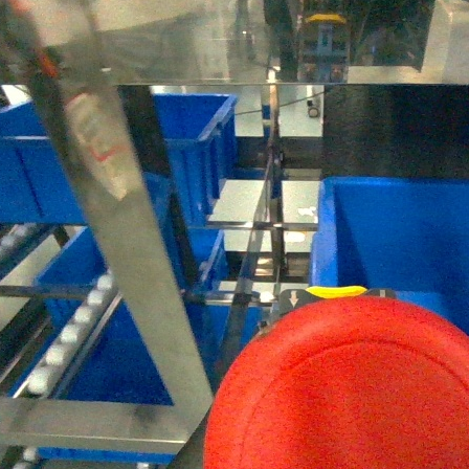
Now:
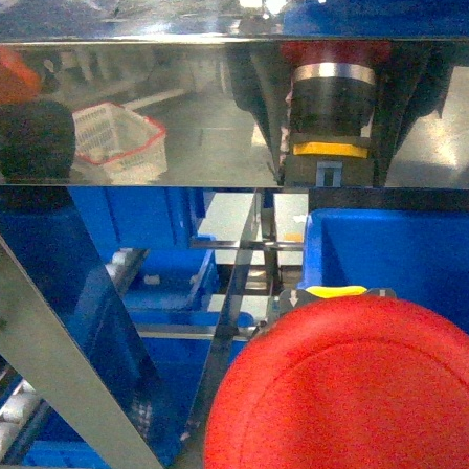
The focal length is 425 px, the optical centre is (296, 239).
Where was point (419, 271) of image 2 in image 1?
[420, 234]
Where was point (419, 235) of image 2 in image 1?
[420, 200]
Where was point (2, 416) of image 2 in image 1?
[44, 362]
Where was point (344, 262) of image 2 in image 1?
[354, 225]
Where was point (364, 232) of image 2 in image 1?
[371, 198]
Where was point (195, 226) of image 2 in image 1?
[210, 206]
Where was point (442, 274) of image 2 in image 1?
[440, 238]
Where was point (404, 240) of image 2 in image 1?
[407, 205]
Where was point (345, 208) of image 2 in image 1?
[355, 176]
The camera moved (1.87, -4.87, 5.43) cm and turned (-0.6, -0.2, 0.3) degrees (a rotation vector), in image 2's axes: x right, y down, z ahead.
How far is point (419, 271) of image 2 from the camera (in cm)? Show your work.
In image 1: (420, 234)
Lens distortion: small
Corrected for the turn = (420, 234) rotated by (0.6, 0.2, -0.3) degrees = (422, 229)
Shift in y = 229 - 271 = -42 px
Pixels from centre = 229 - 239 = -10 px
Depth = (focal length × move down - pixels from centre × move ahead) / shift = (425 × (-4.87) - (-10) × 5.43) / (-42) = (-2069.75 - (-54.3)) / (-42) = -2015.45 / (-42) = 48.0 cm
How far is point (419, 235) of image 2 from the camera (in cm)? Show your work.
In image 1: (420, 200)
Lens distortion: small
Corrected for the turn = (420, 200) rotated by (0.6, 0.2, -0.3) degrees = (422, 195)
Shift in y = 195 - 235 = -40 px
Pixels from centre = 195 - 239 = -44 px
Depth = (focal length × move down - pixels from centre × move ahead) / shift = (425 × (-4.87) - (-44) × 5.43) / (-40) = (-2069.75 - (-238.92)) / (-40) = -1830.83 / (-40) = 45.8 cm
